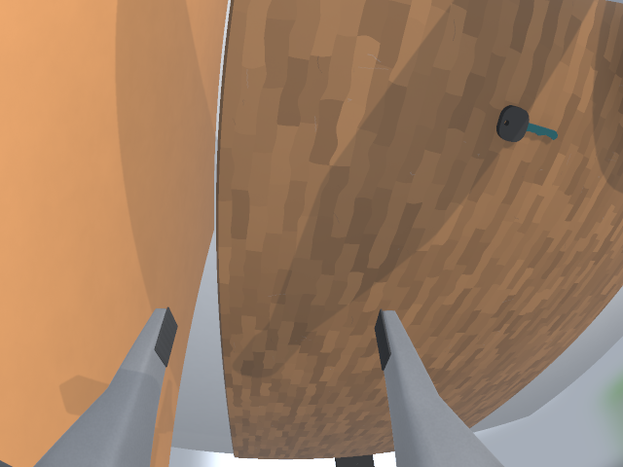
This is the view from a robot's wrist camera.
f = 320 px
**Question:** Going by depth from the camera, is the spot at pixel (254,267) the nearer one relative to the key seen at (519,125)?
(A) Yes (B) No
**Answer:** (B)

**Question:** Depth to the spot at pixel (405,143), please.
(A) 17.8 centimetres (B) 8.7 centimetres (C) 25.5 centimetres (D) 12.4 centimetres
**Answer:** (A)

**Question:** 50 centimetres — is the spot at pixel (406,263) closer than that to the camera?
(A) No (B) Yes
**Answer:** (B)

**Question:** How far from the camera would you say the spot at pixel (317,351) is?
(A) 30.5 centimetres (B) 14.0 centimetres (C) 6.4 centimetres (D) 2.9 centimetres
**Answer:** (A)

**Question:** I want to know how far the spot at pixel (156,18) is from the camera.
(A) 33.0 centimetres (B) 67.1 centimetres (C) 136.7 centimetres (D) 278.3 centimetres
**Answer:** (A)

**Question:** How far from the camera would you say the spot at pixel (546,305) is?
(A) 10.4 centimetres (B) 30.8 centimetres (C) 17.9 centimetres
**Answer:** (B)

